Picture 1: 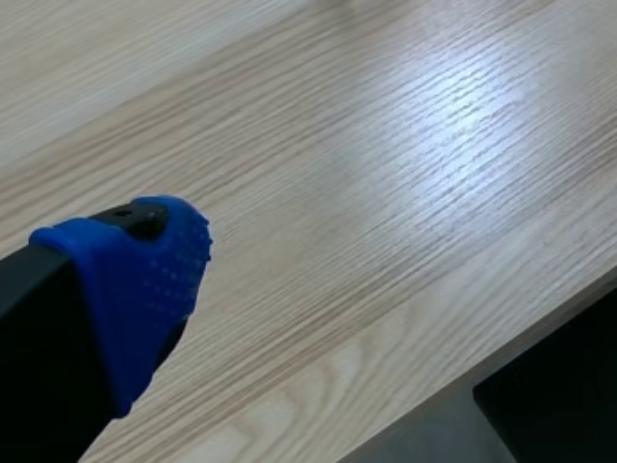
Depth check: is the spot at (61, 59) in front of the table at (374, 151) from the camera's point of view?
No
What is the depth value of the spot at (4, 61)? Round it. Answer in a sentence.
The spot at (4, 61) sits 15 inches from the camera.
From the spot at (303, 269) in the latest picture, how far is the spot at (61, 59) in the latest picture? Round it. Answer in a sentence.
The spot at (61, 59) in the latest picture lies at a distance from the spot at (303, 269) in the latest picture of about 7 inches.
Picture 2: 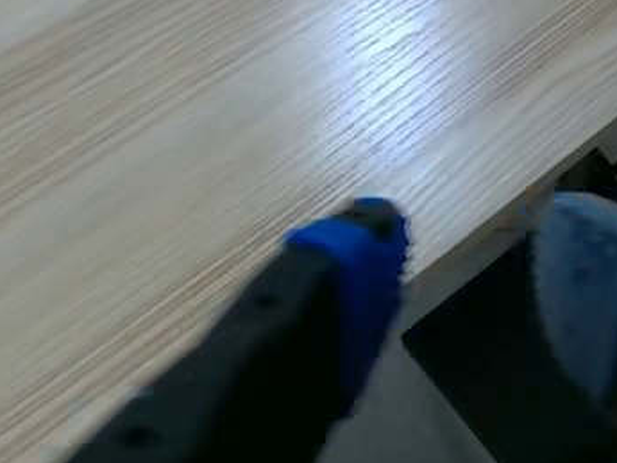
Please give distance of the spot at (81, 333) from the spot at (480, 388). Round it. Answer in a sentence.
Measured point to point, the spot at (81, 333) and the spot at (480, 388) are 11 inches apart.
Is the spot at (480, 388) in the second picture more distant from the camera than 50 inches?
No
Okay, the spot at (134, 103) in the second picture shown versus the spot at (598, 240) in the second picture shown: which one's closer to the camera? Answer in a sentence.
The spot at (134, 103) in the second picture shown and the spot at (598, 240) in the second picture shown differ in depth, and the closer of them is the spot at (598, 240) in the second picture shown.
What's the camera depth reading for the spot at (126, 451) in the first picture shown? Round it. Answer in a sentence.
The estimated depth of the spot at (126, 451) in the first picture shown from the camera is 11 inches.
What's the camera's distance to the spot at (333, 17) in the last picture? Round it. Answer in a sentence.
The spot at (333, 17) in the last picture sits 12 inches from the camera.
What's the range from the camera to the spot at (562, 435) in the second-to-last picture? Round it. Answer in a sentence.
The spot at (562, 435) in the second-to-last picture is at a depth of 18 inches.
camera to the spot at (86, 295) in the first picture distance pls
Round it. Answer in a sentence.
The z-distance from the camera to the spot at (86, 295) in the first picture is 4 inches.
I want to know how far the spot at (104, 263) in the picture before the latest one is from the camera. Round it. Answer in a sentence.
Along the camera's viewing axis, the spot at (104, 263) in the picture before the latest one is 4 inches out.
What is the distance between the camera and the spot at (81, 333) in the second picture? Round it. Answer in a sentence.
The distance from the camera to the spot at (81, 333) in the second picture is 11 inches.
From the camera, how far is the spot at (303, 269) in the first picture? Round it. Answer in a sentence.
The depth of the spot at (303, 269) in the first picture is 12 inches.
